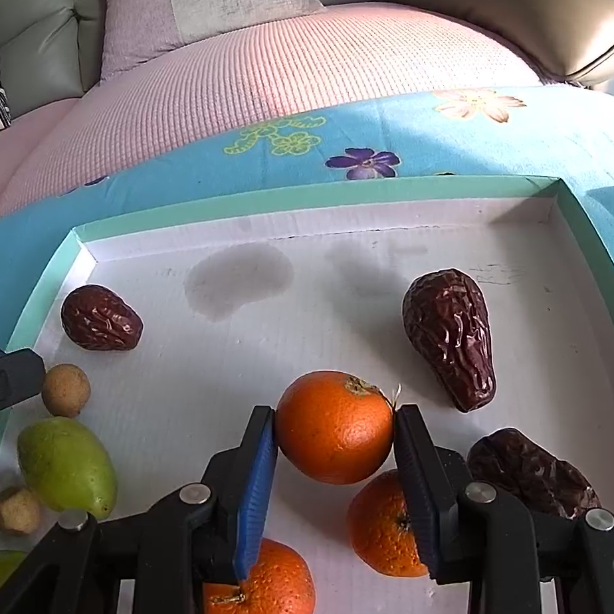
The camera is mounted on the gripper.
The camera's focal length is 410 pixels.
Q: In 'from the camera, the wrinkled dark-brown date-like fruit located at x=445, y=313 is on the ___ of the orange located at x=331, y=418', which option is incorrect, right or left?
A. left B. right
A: A. left
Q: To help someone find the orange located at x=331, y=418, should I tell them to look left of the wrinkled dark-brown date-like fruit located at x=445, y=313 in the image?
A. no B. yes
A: B. yes
